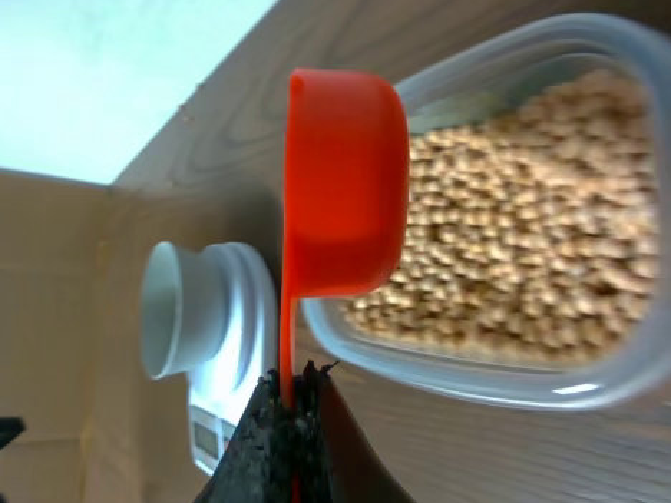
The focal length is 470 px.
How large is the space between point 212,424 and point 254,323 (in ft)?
0.430

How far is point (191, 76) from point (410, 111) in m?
0.485

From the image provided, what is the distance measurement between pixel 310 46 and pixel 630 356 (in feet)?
1.152

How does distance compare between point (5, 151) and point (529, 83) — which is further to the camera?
point (5, 151)

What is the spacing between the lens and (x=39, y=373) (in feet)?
3.218

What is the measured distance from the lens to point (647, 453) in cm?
18.0

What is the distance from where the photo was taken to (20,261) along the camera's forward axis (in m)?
0.979

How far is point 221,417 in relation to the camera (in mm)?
413

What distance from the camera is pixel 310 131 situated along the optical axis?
95 millimetres

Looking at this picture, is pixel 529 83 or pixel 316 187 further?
pixel 529 83

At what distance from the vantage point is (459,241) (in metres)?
0.191

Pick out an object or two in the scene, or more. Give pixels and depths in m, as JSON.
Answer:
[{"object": "scoop", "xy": [346, 181], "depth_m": 0.096}]

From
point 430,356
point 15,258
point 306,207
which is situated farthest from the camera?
point 15,258

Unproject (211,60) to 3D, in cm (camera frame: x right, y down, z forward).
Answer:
(-15.4, -23.6, 55.9)

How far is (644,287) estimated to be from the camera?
5.34 inches

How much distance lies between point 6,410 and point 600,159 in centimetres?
118.1

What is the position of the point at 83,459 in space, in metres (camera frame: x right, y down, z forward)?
(-0.585, 0.485, 1.019)

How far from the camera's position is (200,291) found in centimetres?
36.3
